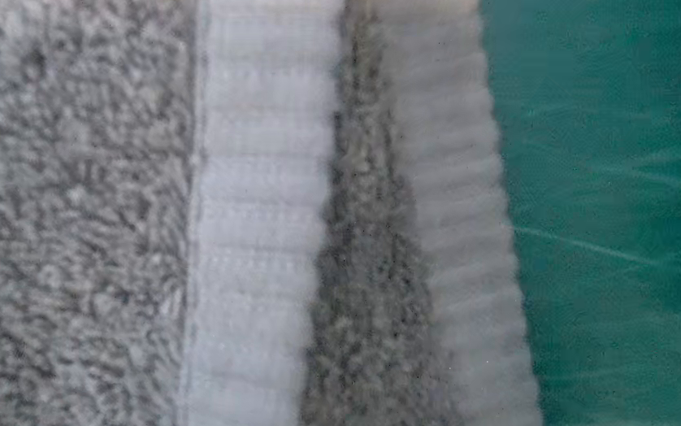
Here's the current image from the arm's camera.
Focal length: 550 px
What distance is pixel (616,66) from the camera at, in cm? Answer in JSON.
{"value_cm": 9}
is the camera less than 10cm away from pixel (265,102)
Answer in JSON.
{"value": true}
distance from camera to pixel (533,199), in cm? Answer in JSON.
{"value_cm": 10}
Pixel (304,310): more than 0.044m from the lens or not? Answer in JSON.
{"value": true}
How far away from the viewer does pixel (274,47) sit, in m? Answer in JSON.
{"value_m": 0.08}
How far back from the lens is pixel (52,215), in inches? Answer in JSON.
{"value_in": 3}
